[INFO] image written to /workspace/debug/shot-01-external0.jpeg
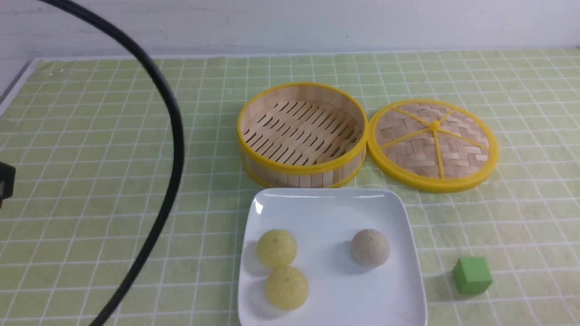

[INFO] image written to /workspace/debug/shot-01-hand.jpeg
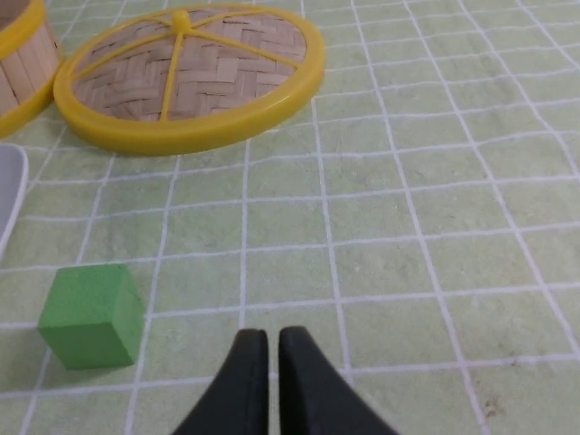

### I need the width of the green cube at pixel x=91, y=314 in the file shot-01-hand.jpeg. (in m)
0.051m

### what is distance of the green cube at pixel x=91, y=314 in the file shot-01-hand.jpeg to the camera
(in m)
0.243m

